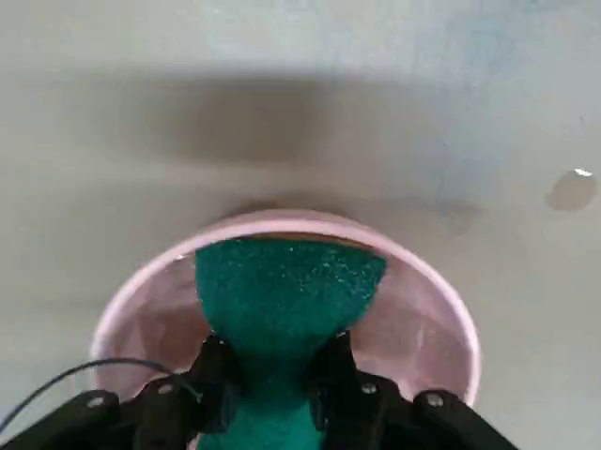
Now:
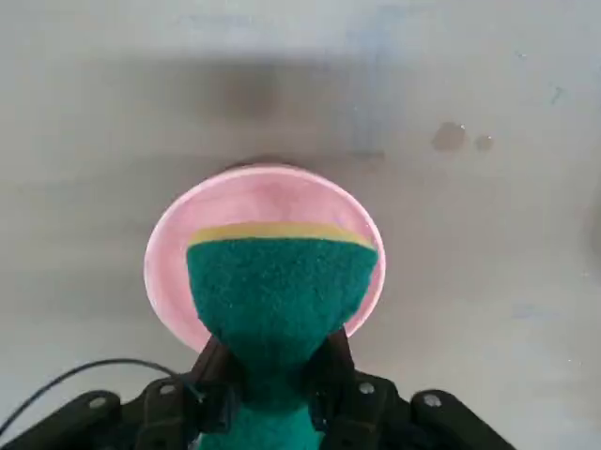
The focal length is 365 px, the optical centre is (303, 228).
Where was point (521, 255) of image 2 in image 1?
out of view
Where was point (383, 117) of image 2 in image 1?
[480, 162]
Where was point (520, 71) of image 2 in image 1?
out of view
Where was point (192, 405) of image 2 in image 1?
on the gripper
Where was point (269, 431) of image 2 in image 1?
moved
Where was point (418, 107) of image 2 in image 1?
[531, 149]
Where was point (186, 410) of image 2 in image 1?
on the gripper
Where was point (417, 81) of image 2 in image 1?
[534, 111]
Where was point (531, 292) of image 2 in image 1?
out of view
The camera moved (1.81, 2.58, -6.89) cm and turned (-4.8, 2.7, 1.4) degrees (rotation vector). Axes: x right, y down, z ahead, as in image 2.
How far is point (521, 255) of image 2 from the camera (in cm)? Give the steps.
In image 1: out of view, so can't triangulate
Depth by eye ≈ 28.2 cm
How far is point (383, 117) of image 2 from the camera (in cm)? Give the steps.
In image 1: (480, 162)
Lens distortion: small
Corrected for the turn = (480, 162) rotated by (4.8, -2.7, -1.4) degrees = (460, 128)
Shift in x = 460 − 383 = 77 px
Pixels from centre = 460 − 303 = 157 px
Depth = (focal length × move right − pixels from centre × move ahead) ÷ shift = (365 × 1.81 − 157 × (-6.89)) ÷ 77 = (660.65 − (-1081.73)) ÷ 77 = 1742.38 ÷ 77 = 22.6 cm
